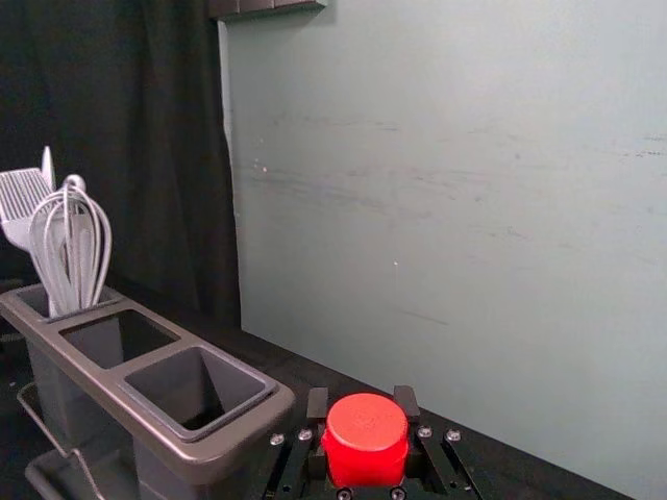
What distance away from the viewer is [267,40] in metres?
0.795

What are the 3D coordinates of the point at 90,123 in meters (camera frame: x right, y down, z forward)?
(-0.453, -0.239, 0.760)

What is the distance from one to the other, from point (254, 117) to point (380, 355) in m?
0.557

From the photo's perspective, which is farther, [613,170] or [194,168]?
[194,168]

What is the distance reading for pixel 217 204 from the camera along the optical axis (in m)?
0.907

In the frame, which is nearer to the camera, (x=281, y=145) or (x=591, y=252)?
(x=591, y=252)

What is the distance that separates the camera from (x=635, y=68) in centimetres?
50.1

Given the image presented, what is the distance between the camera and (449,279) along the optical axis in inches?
27.61

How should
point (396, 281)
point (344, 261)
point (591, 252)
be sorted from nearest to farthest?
1. point (591, 252)
2. point (396, 281)
3. point (344, 261)

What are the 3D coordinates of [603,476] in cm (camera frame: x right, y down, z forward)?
(42.2, 35.2, 63.4)

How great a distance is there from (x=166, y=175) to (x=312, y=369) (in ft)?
1.919

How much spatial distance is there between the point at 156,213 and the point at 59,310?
2.168 feet

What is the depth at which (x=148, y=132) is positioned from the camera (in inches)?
32.32

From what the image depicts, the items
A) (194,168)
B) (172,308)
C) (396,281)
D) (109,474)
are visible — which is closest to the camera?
(109,474)

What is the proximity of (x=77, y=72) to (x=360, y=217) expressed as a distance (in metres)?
0.569

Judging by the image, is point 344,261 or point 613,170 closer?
point 613,170

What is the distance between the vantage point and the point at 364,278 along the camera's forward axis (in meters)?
0.800

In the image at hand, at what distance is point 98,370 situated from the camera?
20.7 centimetres

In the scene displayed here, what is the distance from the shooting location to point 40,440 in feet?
1.205

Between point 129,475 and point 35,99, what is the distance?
0.676 metres

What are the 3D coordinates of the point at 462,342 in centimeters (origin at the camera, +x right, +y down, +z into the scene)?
(22.6, 15.9, 71.5)

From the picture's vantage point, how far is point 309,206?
2.735 ft

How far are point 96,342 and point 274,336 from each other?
2.437ft
